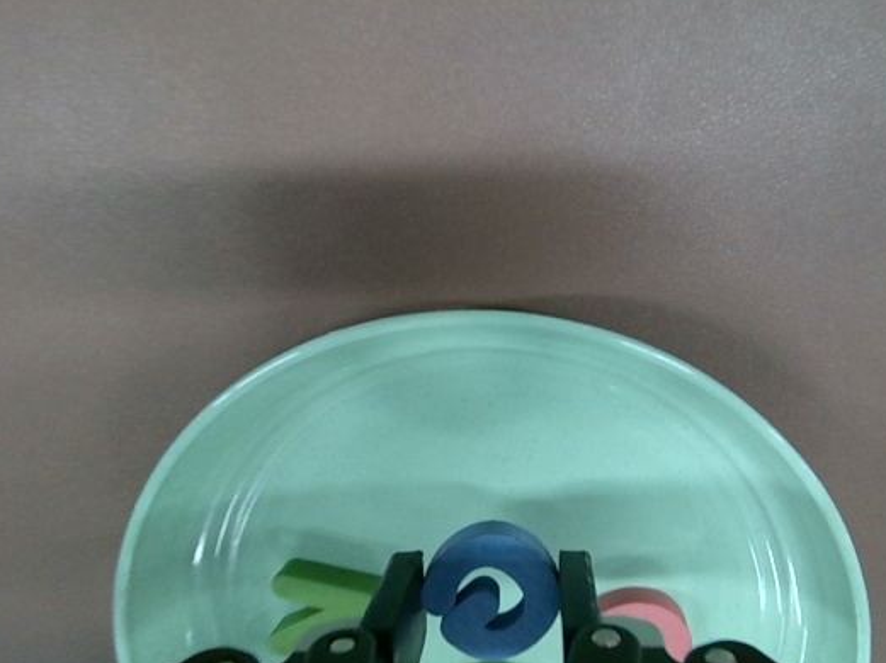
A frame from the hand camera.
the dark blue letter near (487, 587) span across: 1.1in
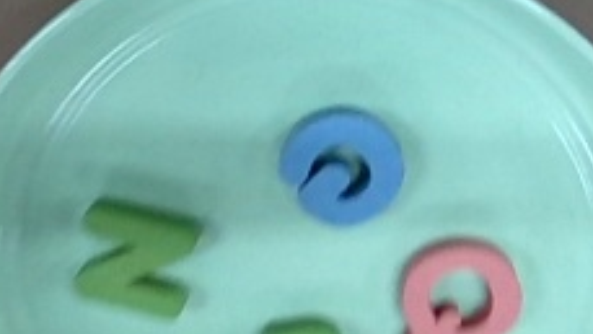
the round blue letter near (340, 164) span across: 1.2in
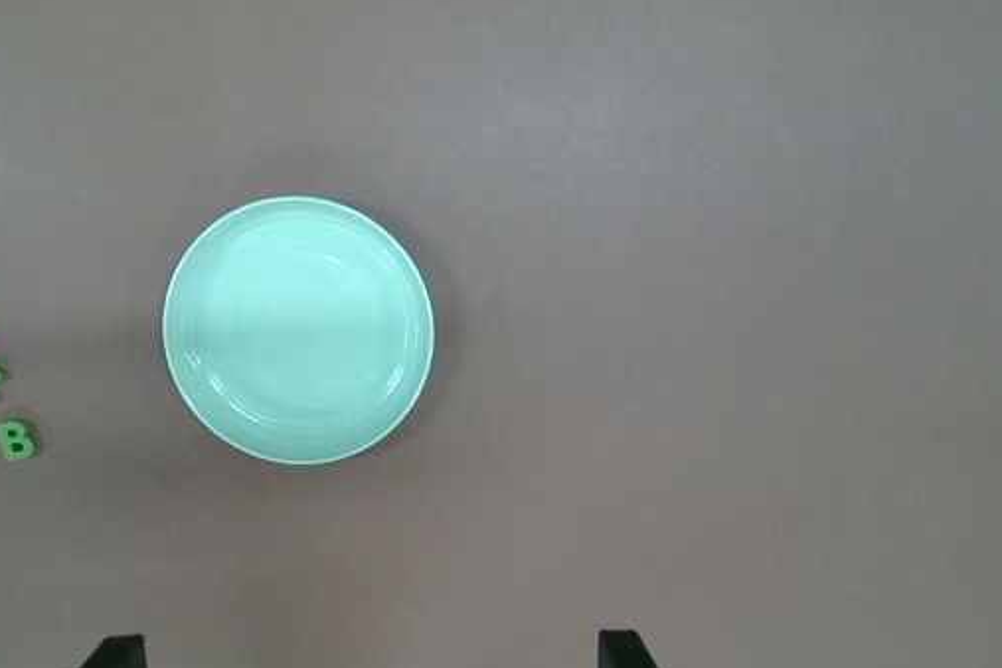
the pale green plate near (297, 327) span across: 7.8in
